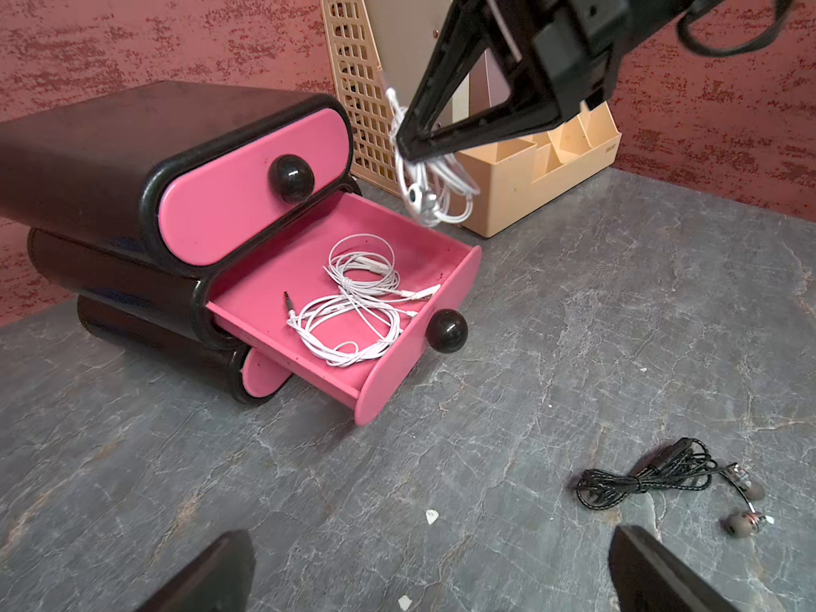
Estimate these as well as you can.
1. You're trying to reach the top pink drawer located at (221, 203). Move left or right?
left
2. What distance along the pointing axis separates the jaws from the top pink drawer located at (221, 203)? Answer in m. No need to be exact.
0.18
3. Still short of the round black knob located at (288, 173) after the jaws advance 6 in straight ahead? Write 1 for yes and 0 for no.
1
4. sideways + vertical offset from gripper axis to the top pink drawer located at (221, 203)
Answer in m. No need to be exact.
left 0.13 and up 0.05
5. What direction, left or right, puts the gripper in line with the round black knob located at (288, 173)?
left
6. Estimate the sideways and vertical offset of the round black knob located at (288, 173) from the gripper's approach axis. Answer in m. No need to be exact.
left 0.10 and up 0.06
